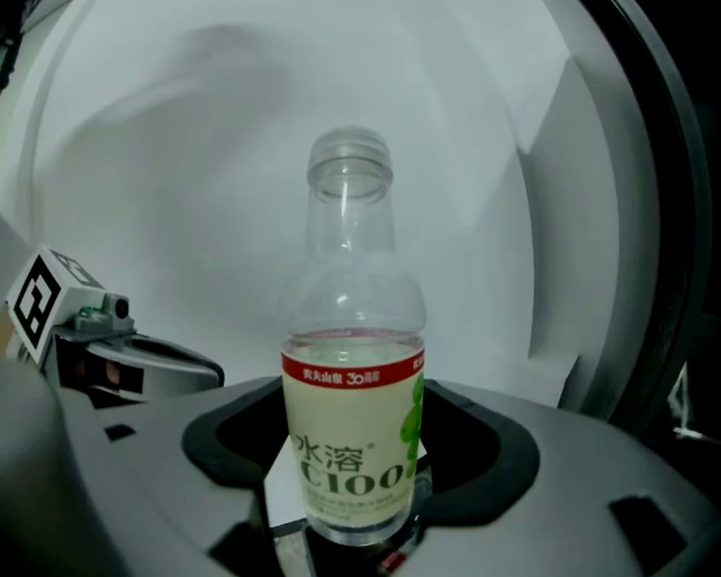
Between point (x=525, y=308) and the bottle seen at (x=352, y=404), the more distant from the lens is point (x=525, y=308).
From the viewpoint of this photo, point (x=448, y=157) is 39.5 cm away.
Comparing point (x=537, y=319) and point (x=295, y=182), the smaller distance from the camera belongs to point (x=295, y=182).
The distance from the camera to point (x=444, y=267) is 42.1 cm.
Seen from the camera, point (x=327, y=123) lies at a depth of 28.1 cm.
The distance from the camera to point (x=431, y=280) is 40.8 cm.
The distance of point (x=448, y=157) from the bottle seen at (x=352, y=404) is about 52.7 cm.
